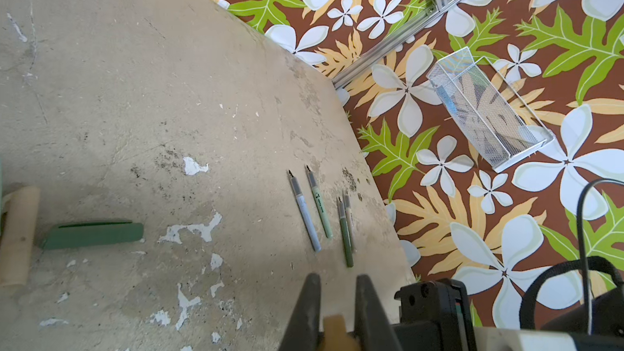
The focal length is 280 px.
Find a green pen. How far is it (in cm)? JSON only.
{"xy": [312, 180], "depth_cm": 48.7}
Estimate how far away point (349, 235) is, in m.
0.504
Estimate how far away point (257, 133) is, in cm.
42.9
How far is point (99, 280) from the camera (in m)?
0.196
